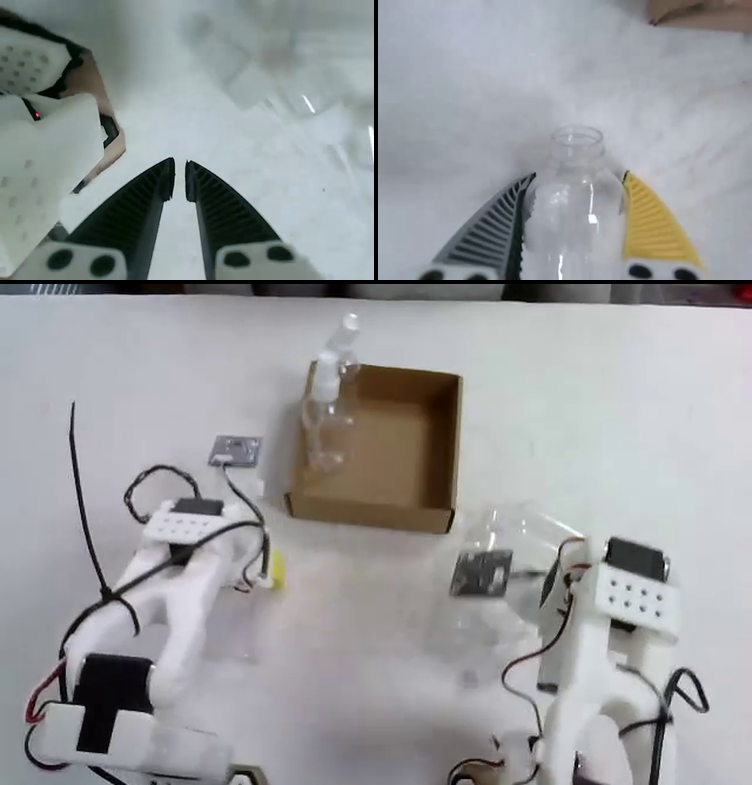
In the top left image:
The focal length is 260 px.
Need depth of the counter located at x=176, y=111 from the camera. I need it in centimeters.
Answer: The camera is 17.6 centimeters from the counter located at x=176, y=111.
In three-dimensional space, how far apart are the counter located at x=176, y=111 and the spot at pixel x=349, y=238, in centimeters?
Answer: 15.1 centimeters or so.
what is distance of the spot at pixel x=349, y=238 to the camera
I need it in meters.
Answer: The camera is 0.186 meters from the spot at pixel x=349, y=238.
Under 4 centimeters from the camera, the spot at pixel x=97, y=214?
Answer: No
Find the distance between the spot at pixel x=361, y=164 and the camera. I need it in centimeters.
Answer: I'd estimate 16.1 centimeters.
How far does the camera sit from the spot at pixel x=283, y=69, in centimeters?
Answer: Its depth is about 15.1 centimeters.
